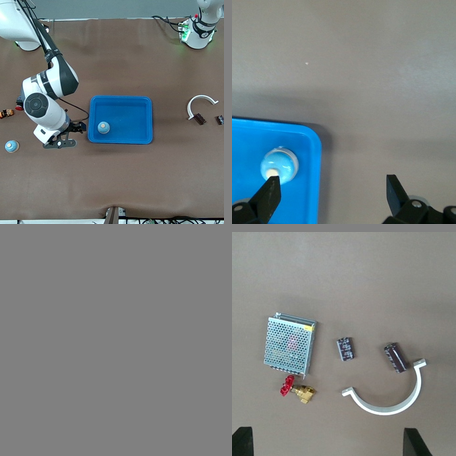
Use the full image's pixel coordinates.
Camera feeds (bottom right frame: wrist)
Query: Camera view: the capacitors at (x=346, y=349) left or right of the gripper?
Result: right
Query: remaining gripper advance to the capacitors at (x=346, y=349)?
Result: 15.6 in
